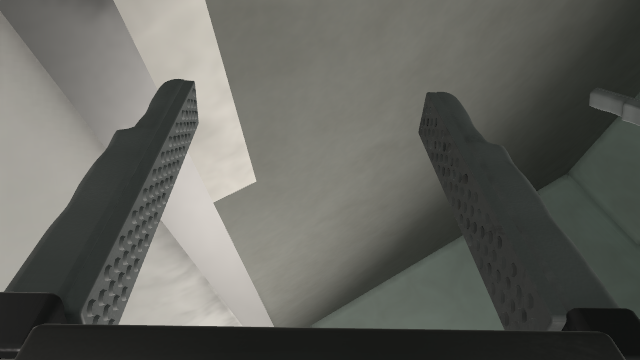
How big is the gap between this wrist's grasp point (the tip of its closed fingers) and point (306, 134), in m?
1.590

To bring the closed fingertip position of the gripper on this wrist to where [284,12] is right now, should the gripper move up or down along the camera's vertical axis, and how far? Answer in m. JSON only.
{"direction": "up", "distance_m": 0.421}

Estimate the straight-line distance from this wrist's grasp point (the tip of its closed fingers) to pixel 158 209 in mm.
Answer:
69

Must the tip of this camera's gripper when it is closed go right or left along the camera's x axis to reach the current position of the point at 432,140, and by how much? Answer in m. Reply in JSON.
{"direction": "right", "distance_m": 0.041}

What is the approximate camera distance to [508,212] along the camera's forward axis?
0.107 metres

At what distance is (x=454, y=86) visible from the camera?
207.9 centimetres

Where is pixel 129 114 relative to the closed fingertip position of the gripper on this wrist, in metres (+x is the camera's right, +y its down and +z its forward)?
(-0.075, -0.001, 0.022)

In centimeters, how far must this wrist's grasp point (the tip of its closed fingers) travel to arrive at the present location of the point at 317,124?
157.9

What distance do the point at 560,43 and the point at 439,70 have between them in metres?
0.868

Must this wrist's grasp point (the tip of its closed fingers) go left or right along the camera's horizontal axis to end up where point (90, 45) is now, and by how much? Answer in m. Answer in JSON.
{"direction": "left", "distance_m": 0.075}

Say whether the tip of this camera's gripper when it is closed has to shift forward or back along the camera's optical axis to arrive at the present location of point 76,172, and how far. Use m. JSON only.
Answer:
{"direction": "forward", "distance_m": 0.049}

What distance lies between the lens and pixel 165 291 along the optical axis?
0.365 m

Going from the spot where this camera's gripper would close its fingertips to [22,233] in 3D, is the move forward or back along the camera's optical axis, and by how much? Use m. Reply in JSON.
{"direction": "forward", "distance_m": 0.062}

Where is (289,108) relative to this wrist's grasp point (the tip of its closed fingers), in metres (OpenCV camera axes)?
(-0.101, -0.218, 1.400)

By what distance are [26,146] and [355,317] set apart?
4.521 m

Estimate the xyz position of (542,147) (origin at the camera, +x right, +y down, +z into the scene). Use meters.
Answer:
(1.815, -0.265, 3.746)

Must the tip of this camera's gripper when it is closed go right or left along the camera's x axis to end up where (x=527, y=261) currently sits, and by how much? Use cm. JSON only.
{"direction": "right", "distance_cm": 4.5}

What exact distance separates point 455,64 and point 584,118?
2389 millimetres

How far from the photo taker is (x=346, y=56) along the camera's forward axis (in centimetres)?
150.7

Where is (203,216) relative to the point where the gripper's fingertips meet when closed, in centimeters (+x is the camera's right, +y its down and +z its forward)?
(-6.8, 4.9, 11.6)
